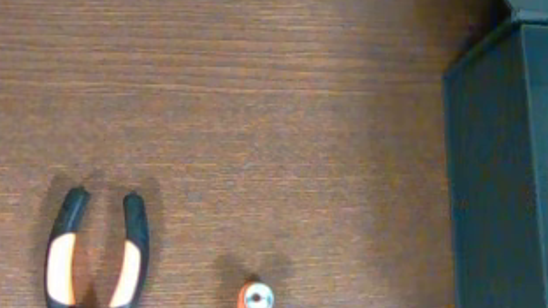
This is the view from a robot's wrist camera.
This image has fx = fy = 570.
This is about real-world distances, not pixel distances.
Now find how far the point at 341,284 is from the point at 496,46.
Approximately 6.1 in.
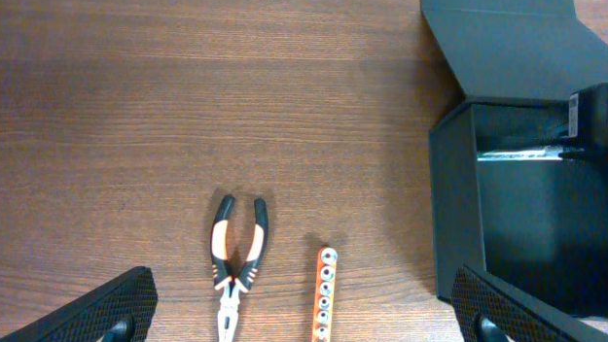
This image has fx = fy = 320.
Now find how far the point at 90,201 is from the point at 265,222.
Approximately 7.3 in.
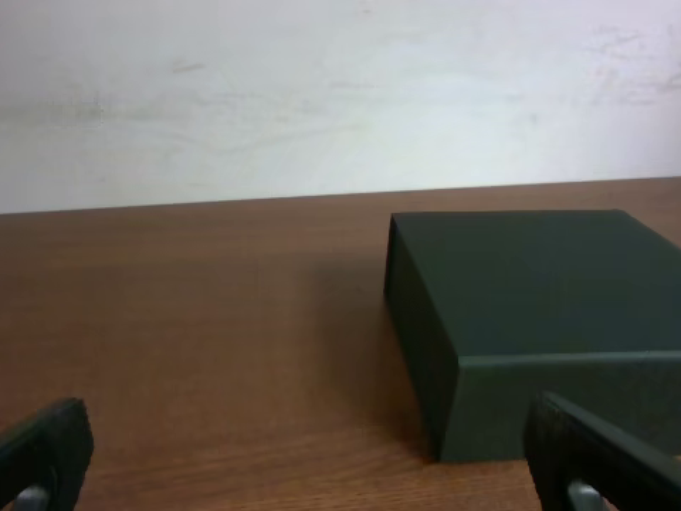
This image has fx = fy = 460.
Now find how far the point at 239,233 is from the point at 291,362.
Approximately 8.9 in.
